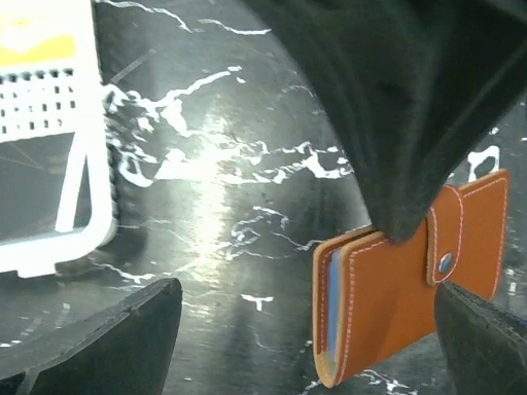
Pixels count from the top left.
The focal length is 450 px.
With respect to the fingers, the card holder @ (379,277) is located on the right.
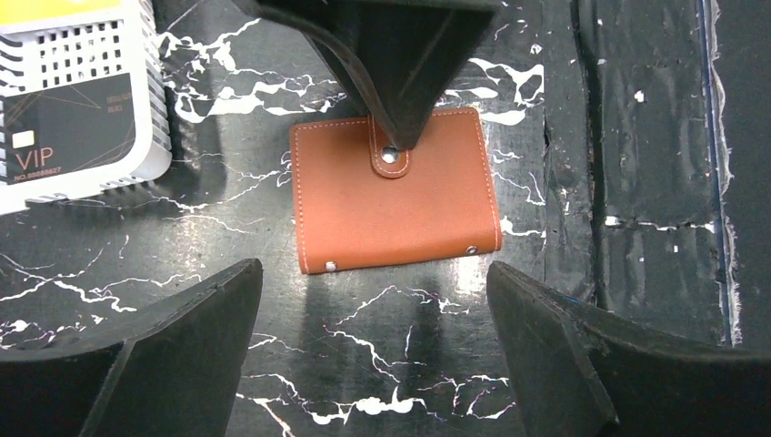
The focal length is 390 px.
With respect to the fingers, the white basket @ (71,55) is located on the left.
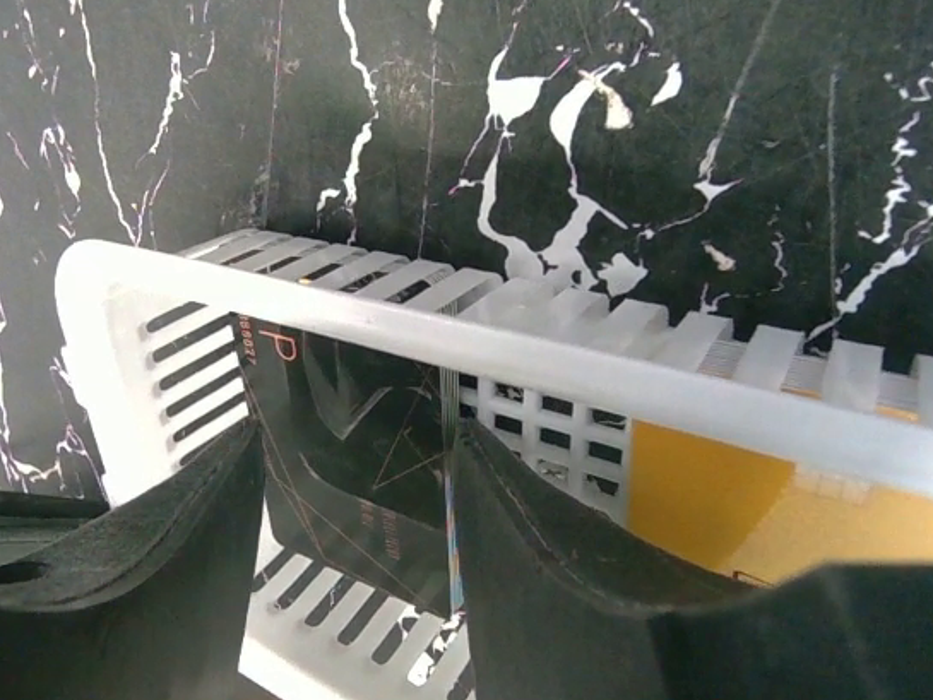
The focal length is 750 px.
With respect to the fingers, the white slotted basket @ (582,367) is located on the right.
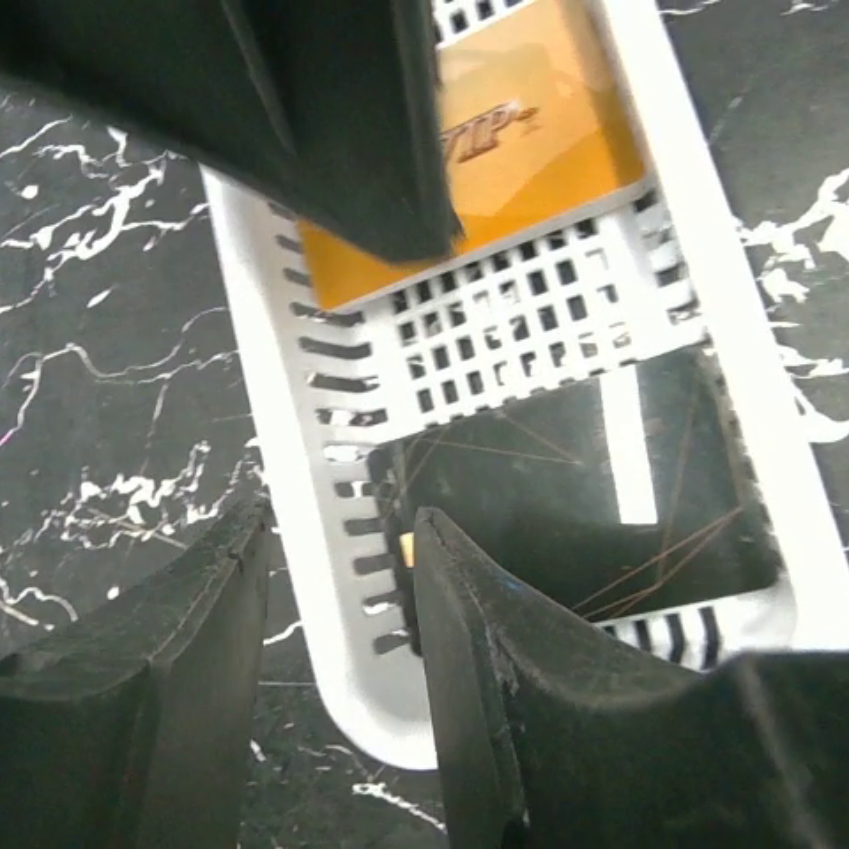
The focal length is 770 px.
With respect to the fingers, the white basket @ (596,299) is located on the right.
